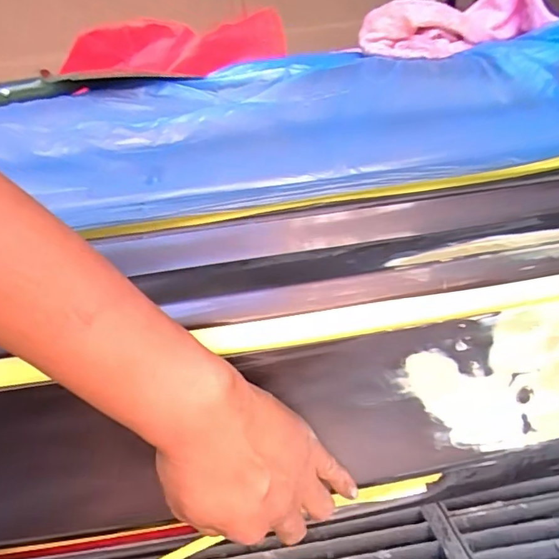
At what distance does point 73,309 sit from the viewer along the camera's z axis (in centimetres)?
24.8

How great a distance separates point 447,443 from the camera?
40.6 cm

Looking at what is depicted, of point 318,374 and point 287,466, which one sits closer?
point 287,466

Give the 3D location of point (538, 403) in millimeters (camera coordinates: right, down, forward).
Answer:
(224, 107, 418)

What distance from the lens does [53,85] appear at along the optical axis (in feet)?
1.957

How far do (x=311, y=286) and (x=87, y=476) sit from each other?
0.749 feet

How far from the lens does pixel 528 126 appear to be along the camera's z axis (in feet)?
1.738

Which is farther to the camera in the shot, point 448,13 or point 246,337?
point 448,13

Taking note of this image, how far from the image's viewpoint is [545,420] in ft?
1.378

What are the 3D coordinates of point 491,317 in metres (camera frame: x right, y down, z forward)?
(0.169, 0.030, 0.386)

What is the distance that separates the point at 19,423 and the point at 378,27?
61.0 cm

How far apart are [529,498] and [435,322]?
0.661 m

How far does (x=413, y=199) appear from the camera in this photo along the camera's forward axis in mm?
457

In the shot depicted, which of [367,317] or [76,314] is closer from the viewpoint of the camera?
[76,314]

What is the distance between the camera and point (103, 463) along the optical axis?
0.372 metres

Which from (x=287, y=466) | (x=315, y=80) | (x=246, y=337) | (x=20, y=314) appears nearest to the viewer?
(x=20, y=314)

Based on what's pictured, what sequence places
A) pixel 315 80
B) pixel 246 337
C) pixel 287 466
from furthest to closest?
pixel 315 80 > pixel 246 337 > pixel 287 466

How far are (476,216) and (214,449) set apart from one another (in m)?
0.314

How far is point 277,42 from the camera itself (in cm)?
76.9

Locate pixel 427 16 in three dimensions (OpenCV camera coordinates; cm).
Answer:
(18.8, -33.3, 61.5)

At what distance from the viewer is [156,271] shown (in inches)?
16.42

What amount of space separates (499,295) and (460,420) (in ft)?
0.367

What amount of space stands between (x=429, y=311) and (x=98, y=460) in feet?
0.919
